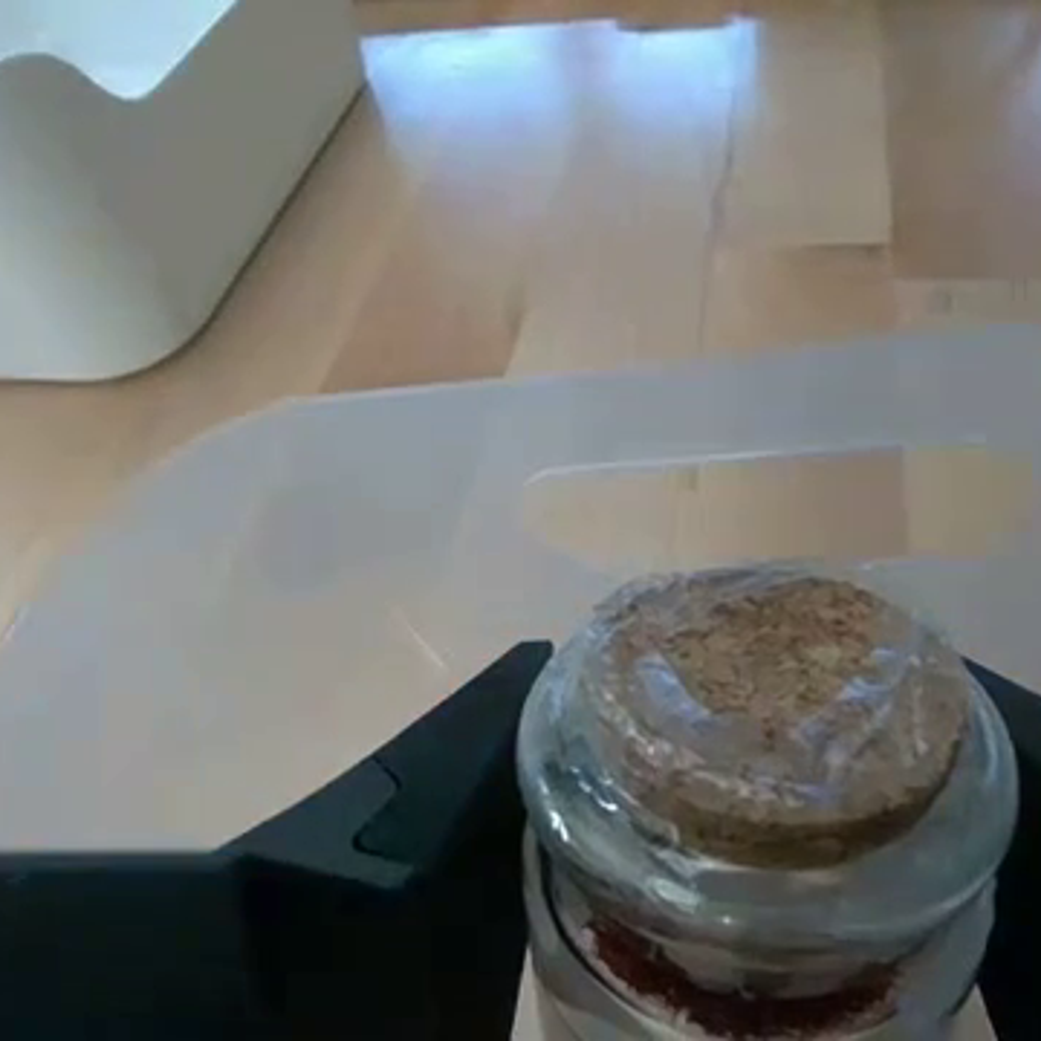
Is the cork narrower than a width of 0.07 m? yes
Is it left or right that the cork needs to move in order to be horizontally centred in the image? left
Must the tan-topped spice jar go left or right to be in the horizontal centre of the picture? left
